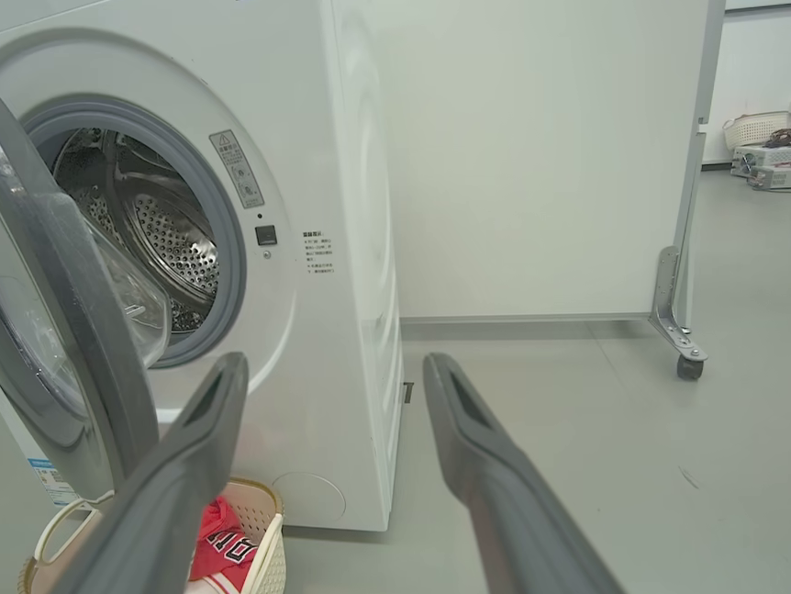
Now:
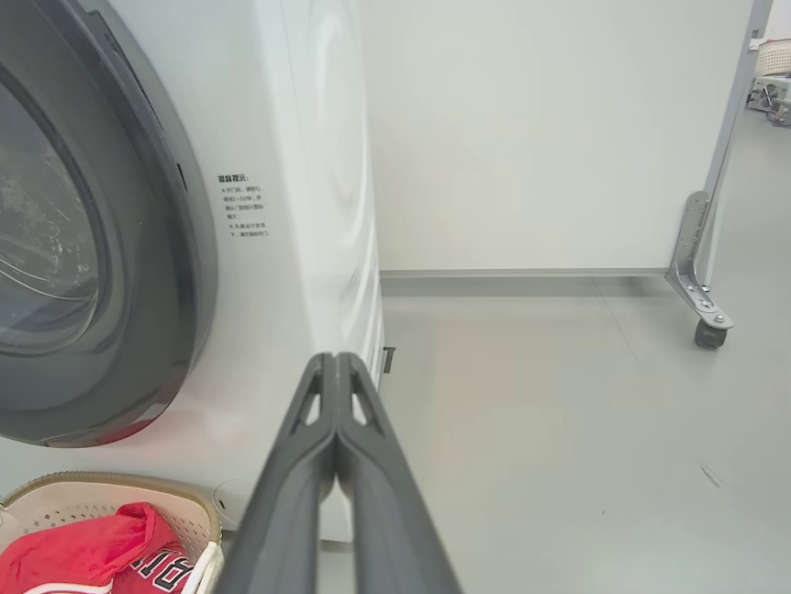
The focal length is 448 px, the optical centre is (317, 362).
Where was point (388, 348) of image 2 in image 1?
[407, 383]
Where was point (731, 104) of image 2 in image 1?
[688, 176]
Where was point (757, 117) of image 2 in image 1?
[739, 183]
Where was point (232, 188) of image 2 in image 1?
[312, 240]
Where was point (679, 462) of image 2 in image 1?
[664, 468]
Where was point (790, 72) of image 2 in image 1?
[765, 143]
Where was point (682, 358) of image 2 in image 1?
[667, 388]
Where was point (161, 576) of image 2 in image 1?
[231, 550]
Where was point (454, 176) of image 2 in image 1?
[461, 238]
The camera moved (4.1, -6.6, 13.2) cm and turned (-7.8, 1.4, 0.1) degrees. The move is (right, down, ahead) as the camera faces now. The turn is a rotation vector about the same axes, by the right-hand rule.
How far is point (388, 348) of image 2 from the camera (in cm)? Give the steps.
Same point in image 1: (407, 383)
Lens distortion: small
Without the rotation = (407, 383) rotated by (7.8, -1.4, -0.1) degrees = (396, 322)
Disparity in y = 322 - 348 = -26 px
Pixels from centre = 322 - 362 = -40 px
Depth = (focal length * move down - pixels from centre * move ahead) / disparity = (448 * (-6.6) - (-40) * 13.2) / (-26) = (-2956.8 - (-528)) / (-26) = -2428.8 / (-26) = 93.4 cm
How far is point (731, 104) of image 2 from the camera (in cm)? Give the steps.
Same point in image 1: (688, 176)
Lens distortion: too large to triangulate
Depth by eye ≈ 71.2 cm
